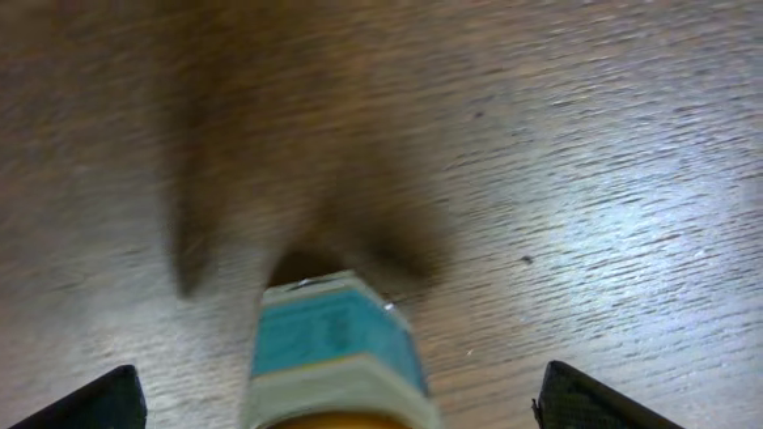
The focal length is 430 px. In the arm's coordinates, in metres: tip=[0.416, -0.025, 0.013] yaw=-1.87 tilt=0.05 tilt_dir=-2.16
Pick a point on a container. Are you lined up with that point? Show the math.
Container: pixel (339, 411)
Spot straight below the gripper: (336, 320)
Offset right in the picture ≈ -0.001 m
Offset up in the picture ≈ 0.016 m (measured parallel to the ground, though from here the point appears below the landing spot)
Picture right, in the arm's axes = (cos(yaw), sin(yaw)) = (cos(-1.87), sin(-1.87)) = (-0.295, -0.956)
Picture up, in the arm's axes = (-sin(yaw), cos(yaw)) = (0.956, -0.295)
Move = offset right * picture right + offset up * picture up = -0.001 * (-0.295, -0.956) + 0.016 * (0.956, -0.295) = (0.016, -0.004) m
Target = tip + move = (0.416, -0.025) + (0.016, -0.004) = (0.432, -0.029) m
Length of the move = sqrt(0.016^2 + (-0.004)^2) = 0.016 m
Lined up (within 0.02 m)? 0.016 < 0.02, so yes
